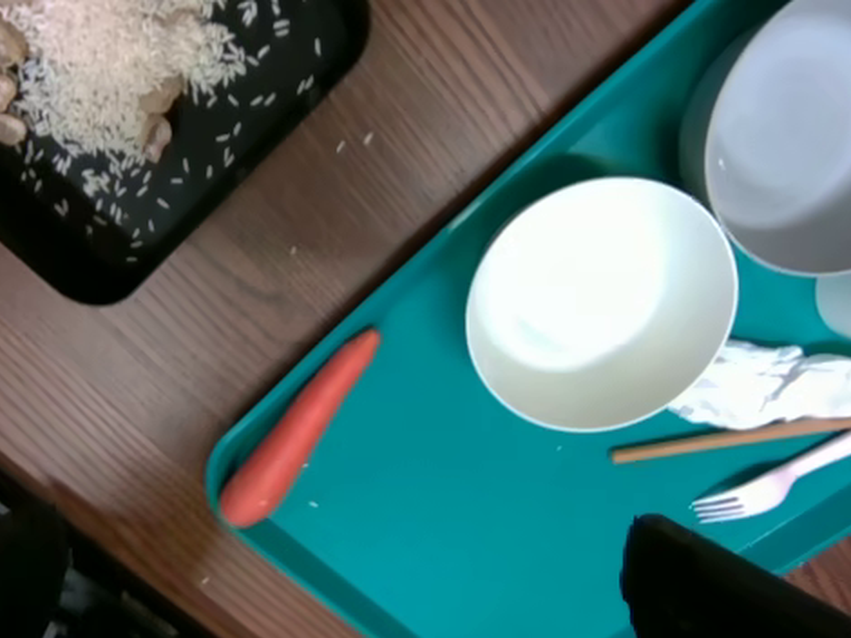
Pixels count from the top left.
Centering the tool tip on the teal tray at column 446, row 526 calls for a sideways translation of 0.06 m to the right.
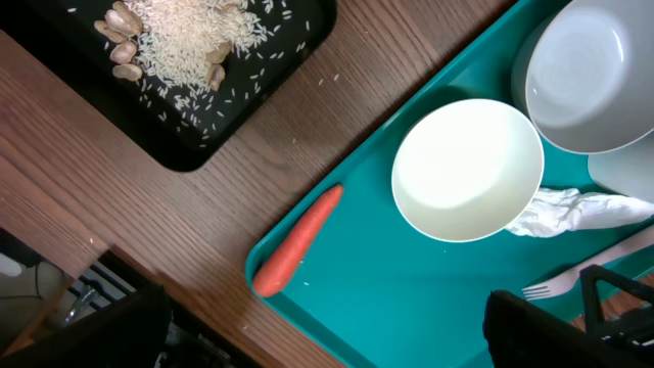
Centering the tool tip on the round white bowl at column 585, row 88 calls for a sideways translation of 0.22 m to the right.
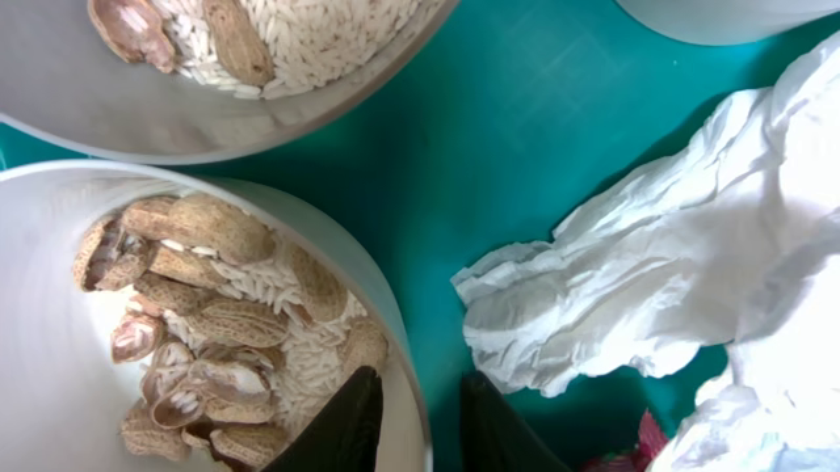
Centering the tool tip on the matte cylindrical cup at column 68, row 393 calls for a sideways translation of 0.10 m to the left.
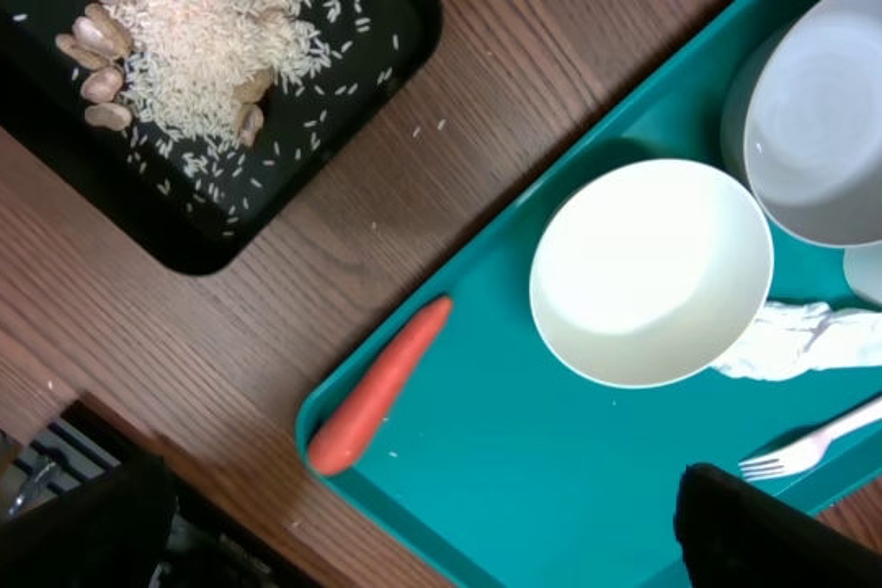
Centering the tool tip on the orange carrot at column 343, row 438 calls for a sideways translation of 0.05 m to the left.
